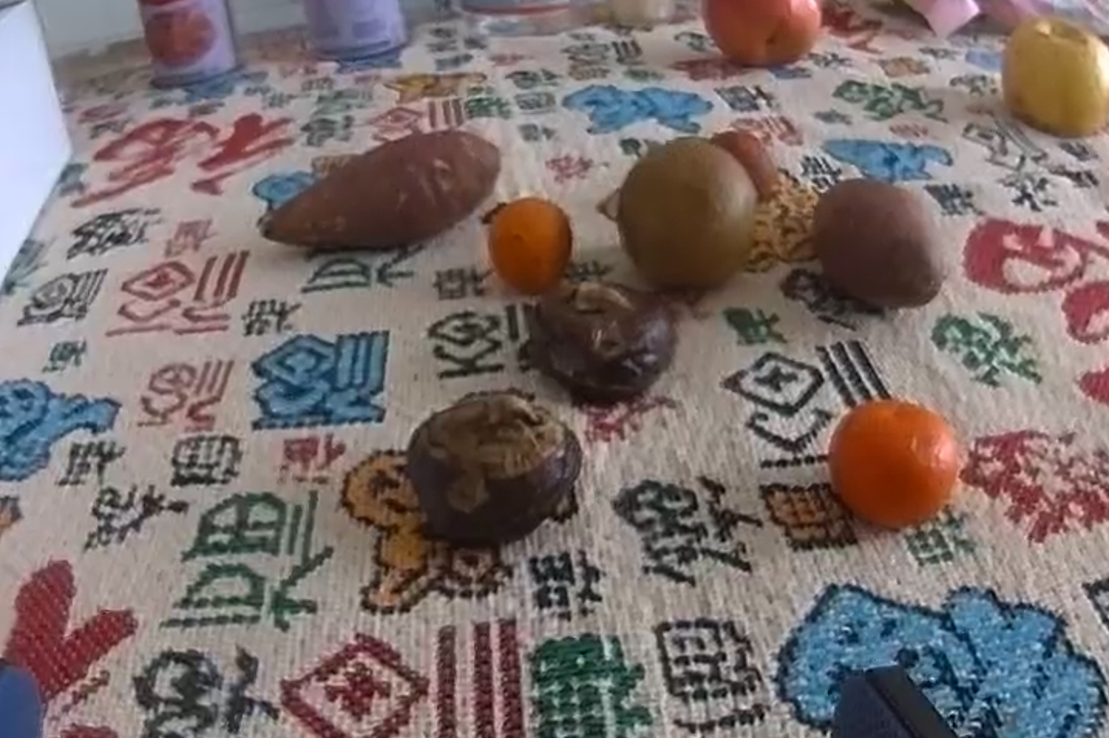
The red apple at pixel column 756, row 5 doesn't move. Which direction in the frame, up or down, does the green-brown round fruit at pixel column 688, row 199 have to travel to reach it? up
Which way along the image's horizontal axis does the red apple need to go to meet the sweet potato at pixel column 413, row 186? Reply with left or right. left
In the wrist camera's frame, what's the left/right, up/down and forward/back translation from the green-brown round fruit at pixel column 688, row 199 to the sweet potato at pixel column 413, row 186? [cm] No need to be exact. left 9 centimeters, up 2 centimeters, forward 5 centimeters
